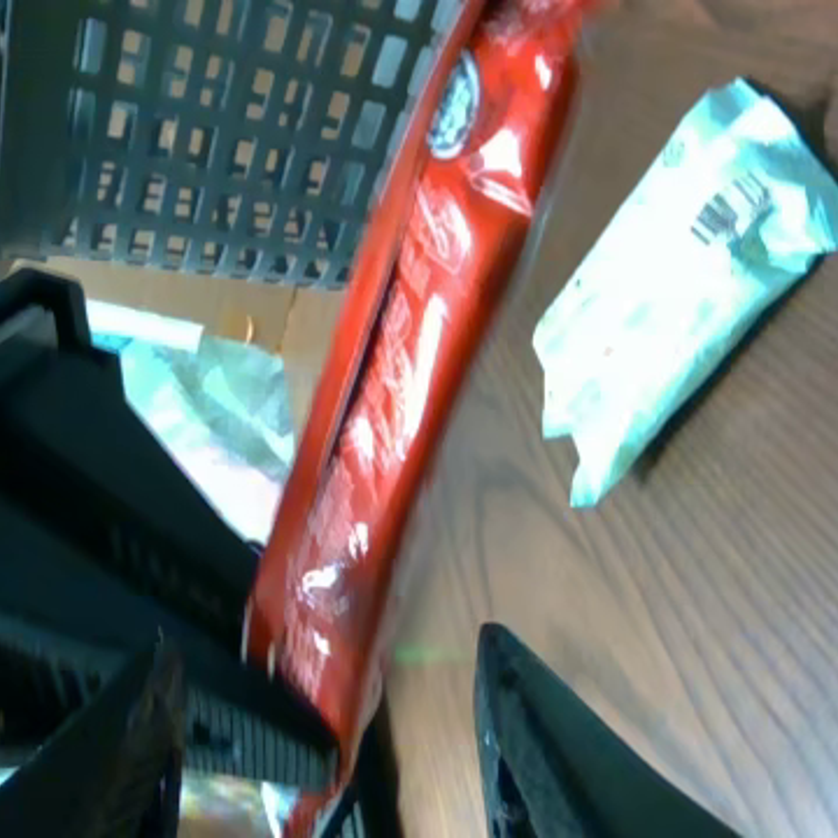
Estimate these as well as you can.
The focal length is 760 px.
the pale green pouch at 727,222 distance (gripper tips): 20 centimetres
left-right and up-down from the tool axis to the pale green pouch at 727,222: right 12 centimetres; up 3 centimetres
